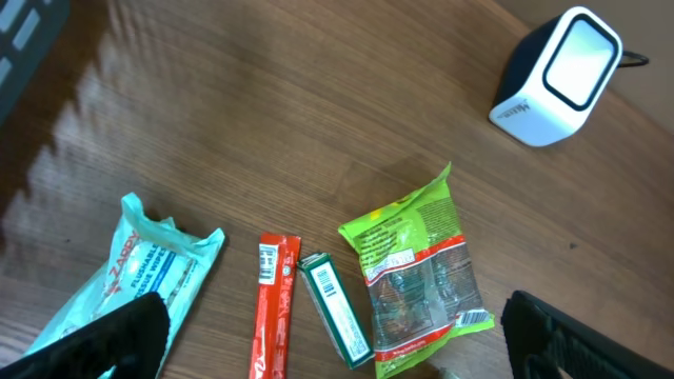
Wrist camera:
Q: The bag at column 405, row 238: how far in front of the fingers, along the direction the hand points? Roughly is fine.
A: 184 millimetres
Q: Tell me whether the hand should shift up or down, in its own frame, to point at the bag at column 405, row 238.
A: down
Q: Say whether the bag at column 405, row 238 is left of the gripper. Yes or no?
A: no
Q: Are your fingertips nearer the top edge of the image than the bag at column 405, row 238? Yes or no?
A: no
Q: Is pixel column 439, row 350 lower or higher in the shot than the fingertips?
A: lower
